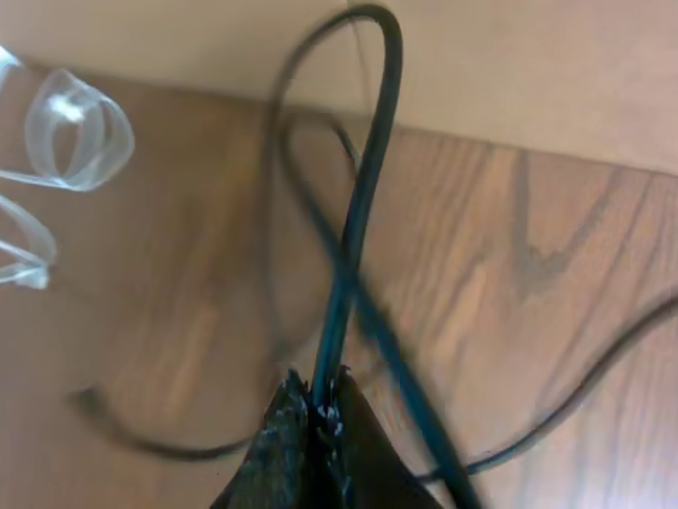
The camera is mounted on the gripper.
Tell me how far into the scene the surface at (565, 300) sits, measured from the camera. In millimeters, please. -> 310 mm.
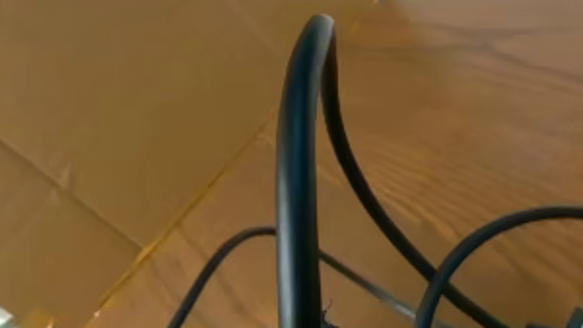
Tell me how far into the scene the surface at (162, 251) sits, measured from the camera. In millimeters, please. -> 986 mm.
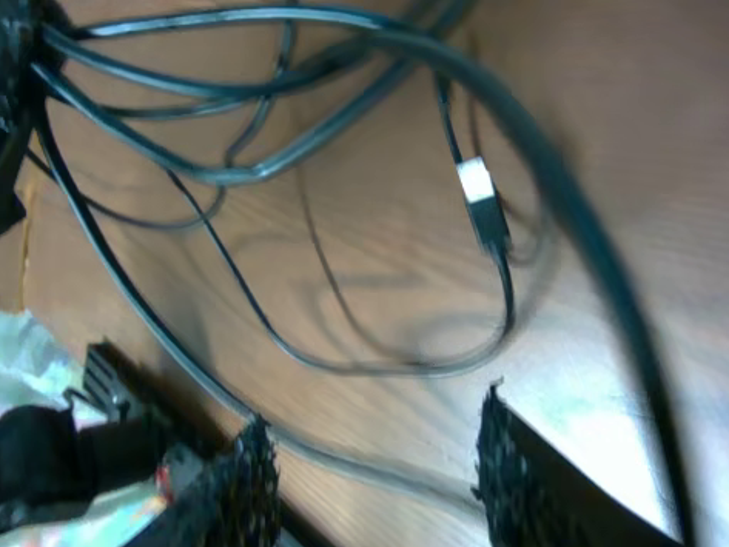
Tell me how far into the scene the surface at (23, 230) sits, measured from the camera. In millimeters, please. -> 838 mm.
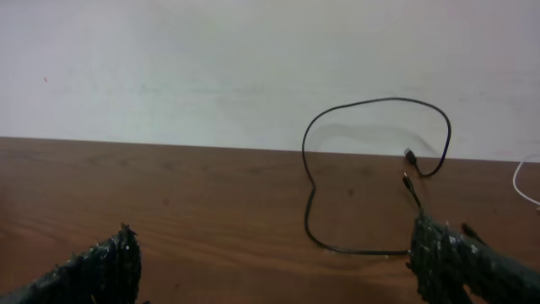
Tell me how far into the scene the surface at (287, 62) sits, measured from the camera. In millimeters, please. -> 570 mm.
